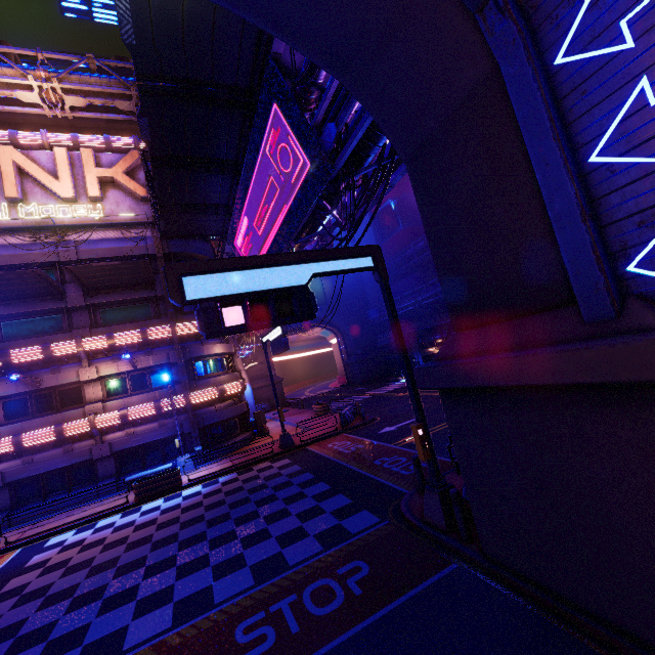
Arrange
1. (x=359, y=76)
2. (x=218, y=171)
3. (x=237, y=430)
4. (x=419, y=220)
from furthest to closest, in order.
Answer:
1. (x=419, y=220)
2. (x=237, y=430)
3. (x=218, y=171)
4. (x=359, y=76)

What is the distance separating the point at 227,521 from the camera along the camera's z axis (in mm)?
11859

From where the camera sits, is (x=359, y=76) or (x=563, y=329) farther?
(x=359, y=76)

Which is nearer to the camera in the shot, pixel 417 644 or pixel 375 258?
pixel 417 644

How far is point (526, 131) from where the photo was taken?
4555 millimetres

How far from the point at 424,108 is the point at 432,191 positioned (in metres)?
1.49

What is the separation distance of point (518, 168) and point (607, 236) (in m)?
1.68

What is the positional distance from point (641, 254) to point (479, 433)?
3.71m

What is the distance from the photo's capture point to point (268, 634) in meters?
6.21

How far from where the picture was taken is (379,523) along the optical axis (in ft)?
30.1

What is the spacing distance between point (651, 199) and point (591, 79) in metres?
1.67

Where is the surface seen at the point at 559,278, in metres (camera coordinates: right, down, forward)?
(3.38, -0.71, 4.78)

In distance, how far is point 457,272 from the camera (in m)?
6.41

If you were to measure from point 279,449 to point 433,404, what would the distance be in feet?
36.1

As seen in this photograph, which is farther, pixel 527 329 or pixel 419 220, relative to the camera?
pixel 419 220

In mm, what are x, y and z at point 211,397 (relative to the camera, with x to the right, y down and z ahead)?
(-7859, 4743, 22156)

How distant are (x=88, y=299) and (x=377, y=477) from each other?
67.3ft

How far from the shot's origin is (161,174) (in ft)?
54.2

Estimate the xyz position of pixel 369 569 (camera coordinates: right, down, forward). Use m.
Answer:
(0.95, 5.41, 7.32)

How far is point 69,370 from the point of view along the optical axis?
19.8 metres

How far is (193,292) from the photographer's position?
22.4ft

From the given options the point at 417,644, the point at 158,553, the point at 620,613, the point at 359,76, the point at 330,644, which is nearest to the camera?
the point at 620,613

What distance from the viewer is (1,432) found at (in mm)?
18141
